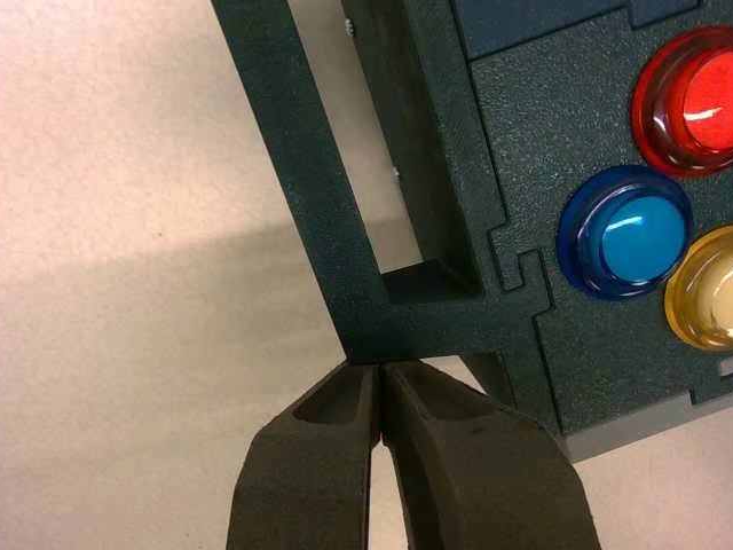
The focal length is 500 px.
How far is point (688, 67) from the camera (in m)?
0.104
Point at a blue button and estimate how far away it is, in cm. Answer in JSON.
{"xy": [627, 234], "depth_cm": 11.2}
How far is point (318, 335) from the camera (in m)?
0.211
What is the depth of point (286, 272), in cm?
20.3
